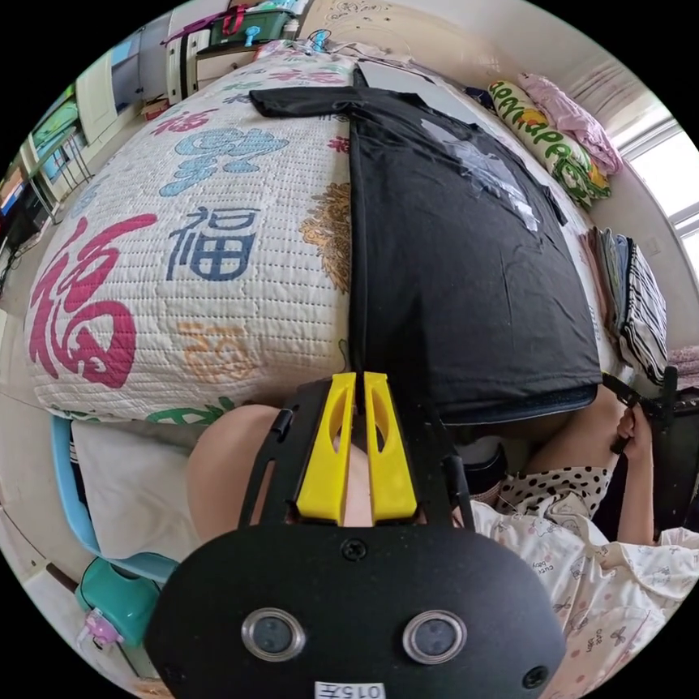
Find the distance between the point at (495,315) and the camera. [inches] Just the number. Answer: 10.2
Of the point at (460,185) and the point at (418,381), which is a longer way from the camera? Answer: point at (460,185)
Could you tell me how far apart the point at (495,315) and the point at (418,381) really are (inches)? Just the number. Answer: 6.0
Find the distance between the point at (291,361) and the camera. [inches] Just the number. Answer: 9.1
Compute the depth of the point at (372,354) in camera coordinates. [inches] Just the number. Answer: 8.3
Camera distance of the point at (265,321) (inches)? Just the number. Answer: 8.1
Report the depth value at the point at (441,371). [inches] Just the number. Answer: 8.7
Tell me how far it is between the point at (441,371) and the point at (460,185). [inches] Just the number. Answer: 13.4
